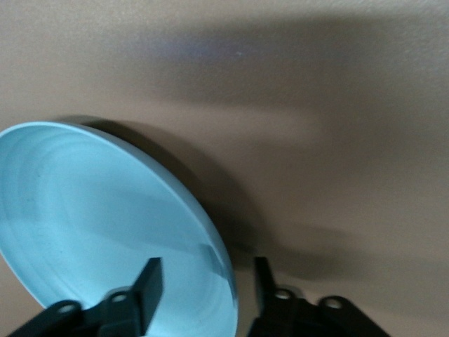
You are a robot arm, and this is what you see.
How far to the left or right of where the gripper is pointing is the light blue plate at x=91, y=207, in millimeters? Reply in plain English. Measured sideways from the fingers, the position of the light blue plate at x=91, y=207 is 86 millimeters left.
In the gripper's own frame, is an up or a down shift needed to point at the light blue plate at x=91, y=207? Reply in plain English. To aim directly at the light blue plate at x=91, y=207, the end effector must shift, in its own frame, up.
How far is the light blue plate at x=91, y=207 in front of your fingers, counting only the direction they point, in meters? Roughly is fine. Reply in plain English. The gripper's remaining advance to be level with the light blue plate at x=91, y=207 is 0.04 meters.
